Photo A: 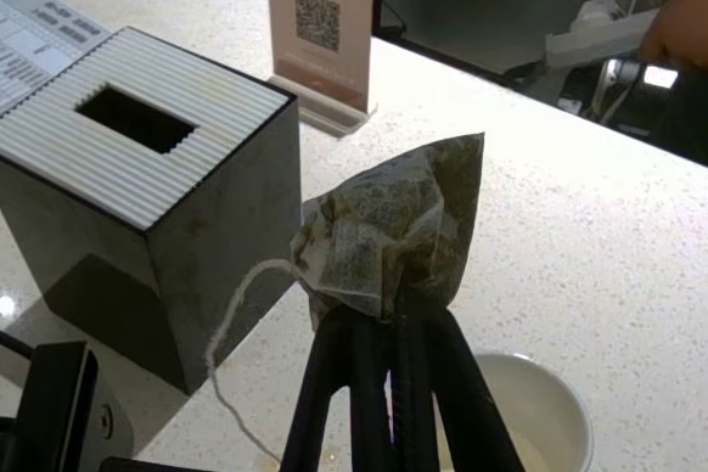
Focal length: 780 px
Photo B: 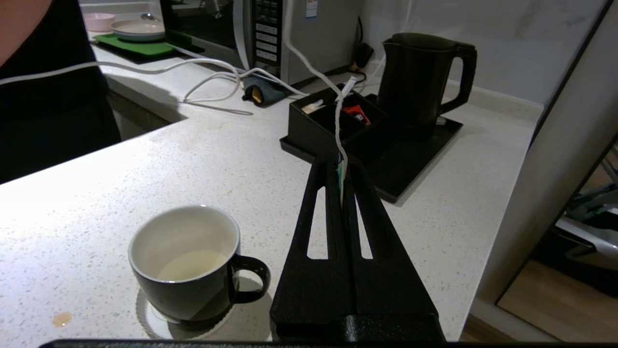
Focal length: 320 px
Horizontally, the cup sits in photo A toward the right.
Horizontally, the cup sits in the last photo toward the left.
